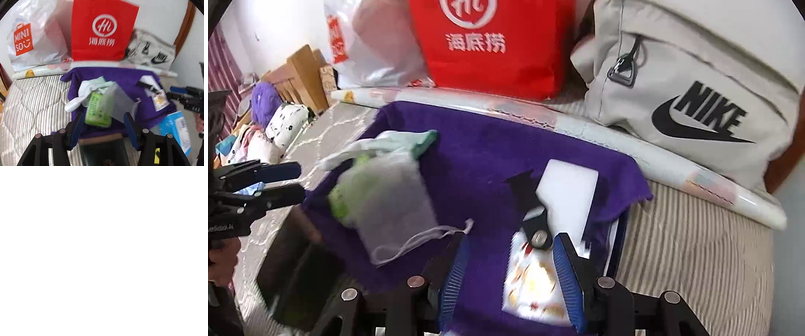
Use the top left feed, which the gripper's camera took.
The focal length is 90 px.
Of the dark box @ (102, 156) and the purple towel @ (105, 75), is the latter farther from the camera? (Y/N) Y
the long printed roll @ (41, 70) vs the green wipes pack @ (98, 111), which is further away the long printed roll
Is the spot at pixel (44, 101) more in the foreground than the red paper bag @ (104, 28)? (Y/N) Y
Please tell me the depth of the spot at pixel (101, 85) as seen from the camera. roughly 217mm
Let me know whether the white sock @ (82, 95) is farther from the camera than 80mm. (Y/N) Y
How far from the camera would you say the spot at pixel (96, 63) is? roughly 293mm
